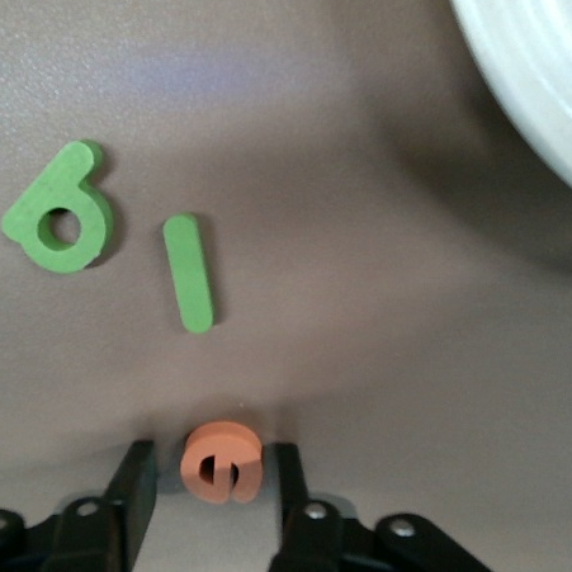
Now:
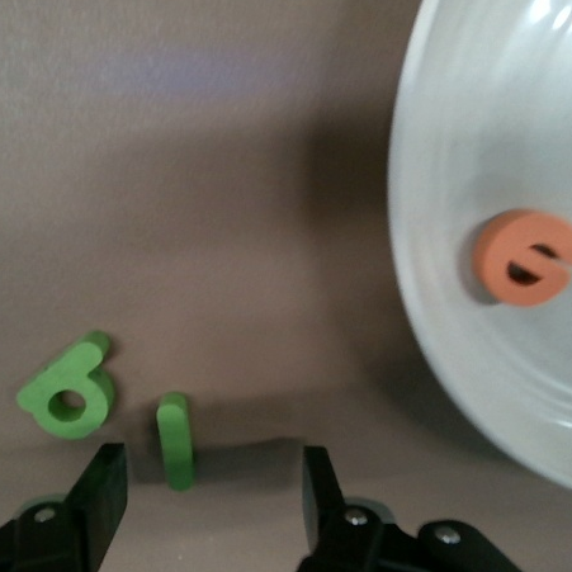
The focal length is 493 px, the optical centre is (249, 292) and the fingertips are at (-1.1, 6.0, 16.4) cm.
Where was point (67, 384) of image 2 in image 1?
[57, 201]
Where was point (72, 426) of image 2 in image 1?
[67, 256]
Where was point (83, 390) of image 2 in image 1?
[75, 205]
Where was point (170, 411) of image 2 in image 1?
[178, 225]
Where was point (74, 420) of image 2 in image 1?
[68, 248]
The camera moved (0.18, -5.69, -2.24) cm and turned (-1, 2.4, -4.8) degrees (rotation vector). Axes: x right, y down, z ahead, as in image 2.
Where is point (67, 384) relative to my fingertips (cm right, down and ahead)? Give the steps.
Same point in image 1: (57, 201)
Lens distortion: small
Corrected for the turn = (57, 201) rotated by (1, -2.4, 4.8) degrees = (41, 173)
Parallax in y = 173 - 384 = -211 px
Pixels from centre = 173 - 292 = -119 px
Depth = (focal length * move down - pixels from centre * move ahead) / parallax = (493 * (-5.69) - (-119) * (-2.24)) / (-211) = (-2805.17 - 266.56) / (-211) = -3071.73 / (-211) = 14.6 cm
Right of the camera = (x - centre x) * depth / focal length = (67 - 249) * 14.6 / 493 = -5.4 cm
Down from the camera = (y - centre y) * depth / focal length = (384 - 292) * 14.6 / 493 = 2.7 cm
From the fingertips = (right, down, depth) - fingertips = (-5.4, 2.7, 14.6) - (-1.1, 6.0, 16.4) = (-4.3, -3.3, -1.8) cm
Is that point where the fingertips would close? no
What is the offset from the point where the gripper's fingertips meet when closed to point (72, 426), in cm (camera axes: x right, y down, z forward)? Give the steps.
Same point in image 1: (67, 256)
Lens distortion: small
Corrected for the turn = (67, 256) rotated by (1, -2.4, 4.8) degrees = (47, 230)
Parallax in y = 230 - 426 = -196 px
Pixels from centre = 230 - 292 = -62 px
Depth = (focal length * move down - pixels from centre * move ahead) / parallax = (493 * (-5.69) - (-62) * (-2.24)) / (-196) = (-2805.17 - 138.88) / (-196) = -2944.05 / (-196) = 15.0 cm
Right of the camera = (x - centre x) * depth / focal length = (72 - 249) * 15.0 / 493 = -5.4 cm
Down from the camera = (y - centre y) * depth / focal length = (426 - 292) * 15.0 / 493 = 4.1 cm
From the fingertips = (right, down, depth) - fingertips = (-5.4, 4.1, 15.0) - (-1.1, 6.0, 16.4) = (-4.3, -1.9, -1.4) cm
Is that point where the fingertips would close? no
